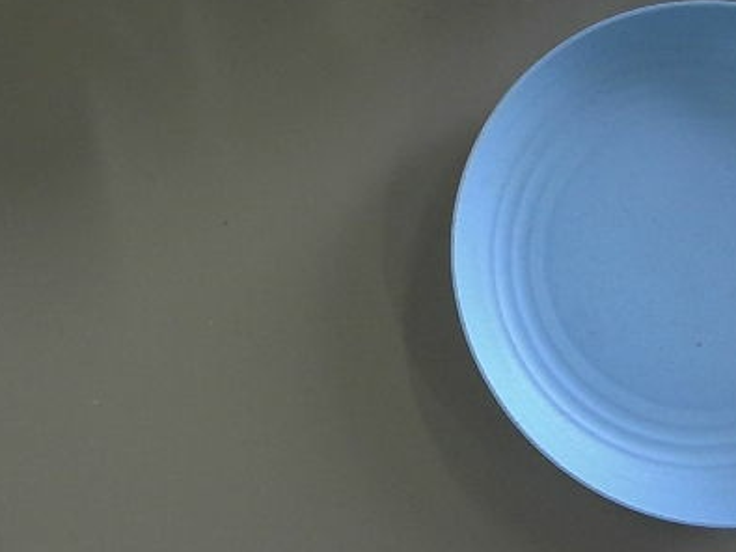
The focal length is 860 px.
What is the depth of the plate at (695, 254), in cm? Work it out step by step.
Physical span ≈ 22.3 cm
Edge pixels: (697, 2), (697, 523)
Span in pixels = 523 − 2 = 521 px
Distance from the camera = focal length × physical span ÷ span in pixels = 860 × 22.3 ÷ 521 = 36.8 cm
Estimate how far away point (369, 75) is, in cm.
41.1
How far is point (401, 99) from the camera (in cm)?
41.0
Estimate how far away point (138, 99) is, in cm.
41.2
